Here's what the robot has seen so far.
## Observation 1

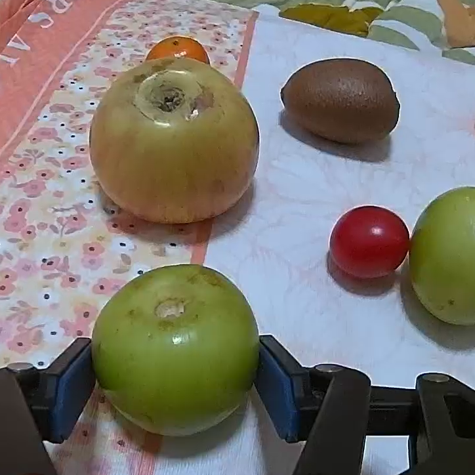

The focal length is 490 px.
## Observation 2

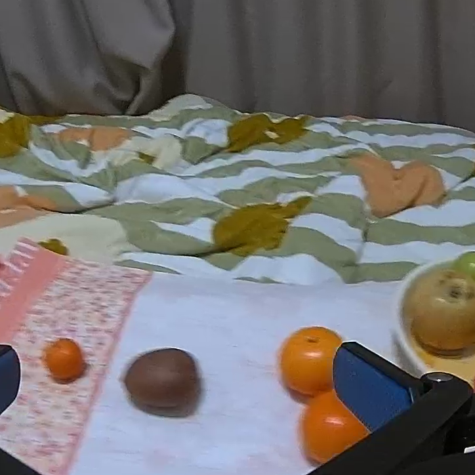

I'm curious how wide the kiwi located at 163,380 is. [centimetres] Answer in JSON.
{"estimate_cm": 6.4}
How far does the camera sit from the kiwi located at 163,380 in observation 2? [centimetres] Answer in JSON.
{"estimate_cm": 37.5}
